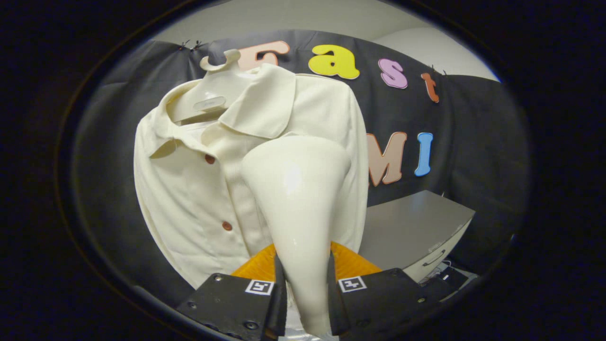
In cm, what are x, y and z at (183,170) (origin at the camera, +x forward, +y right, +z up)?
(15.3, -16.5, 0.5)

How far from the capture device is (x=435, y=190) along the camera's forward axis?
79.3cm

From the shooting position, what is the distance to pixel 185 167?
0.501 feet

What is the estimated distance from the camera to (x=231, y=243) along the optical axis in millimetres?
174

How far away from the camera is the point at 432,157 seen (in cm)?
70.4

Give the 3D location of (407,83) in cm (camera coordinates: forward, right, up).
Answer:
(54.9, 55.9, 57.8)

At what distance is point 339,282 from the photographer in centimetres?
6.0

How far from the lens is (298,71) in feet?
1.575

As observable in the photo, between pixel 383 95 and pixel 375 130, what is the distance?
218 millimetres

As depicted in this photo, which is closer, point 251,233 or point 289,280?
point 289,280

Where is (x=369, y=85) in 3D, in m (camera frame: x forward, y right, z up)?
(0.538, 0.284, 0.468)

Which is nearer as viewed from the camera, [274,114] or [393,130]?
[274,114]

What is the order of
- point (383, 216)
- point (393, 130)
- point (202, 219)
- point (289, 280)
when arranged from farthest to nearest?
1. point (393, 130)
2. point (383, 216)
3. point (202, 219)
4. point (289, 280)

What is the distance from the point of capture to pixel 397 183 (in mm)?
706

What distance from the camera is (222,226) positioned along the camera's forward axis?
0.170 meters

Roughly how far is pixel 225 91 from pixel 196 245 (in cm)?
26.2

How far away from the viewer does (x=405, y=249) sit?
28.6 cm

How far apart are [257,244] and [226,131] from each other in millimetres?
174

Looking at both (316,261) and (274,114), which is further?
(274,114)

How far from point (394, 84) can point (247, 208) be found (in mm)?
859

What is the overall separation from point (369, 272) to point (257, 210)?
0.148 m

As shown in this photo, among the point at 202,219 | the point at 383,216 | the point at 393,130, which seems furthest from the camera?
the point at 393,130

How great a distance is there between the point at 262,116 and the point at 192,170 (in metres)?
0.119
